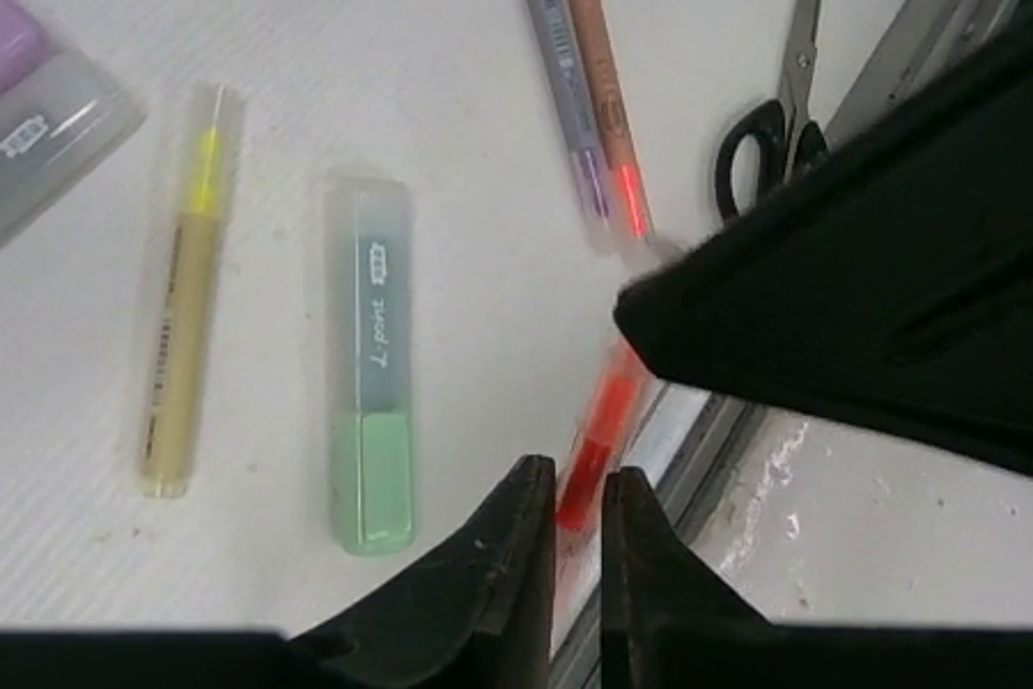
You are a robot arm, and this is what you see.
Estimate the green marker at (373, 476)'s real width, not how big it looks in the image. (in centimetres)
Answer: Around 2.3 cm across.
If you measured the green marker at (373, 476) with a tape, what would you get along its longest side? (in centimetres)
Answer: Roughly 11.8 cm.
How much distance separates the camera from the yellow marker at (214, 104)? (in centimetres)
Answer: The yellow marker at (214, 104) sits about 26.2 cm away.
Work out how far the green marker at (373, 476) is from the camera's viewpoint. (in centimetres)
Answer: Looks like 27.5 cm.
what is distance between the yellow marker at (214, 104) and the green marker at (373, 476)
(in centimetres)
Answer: About 12.0 cm apart.
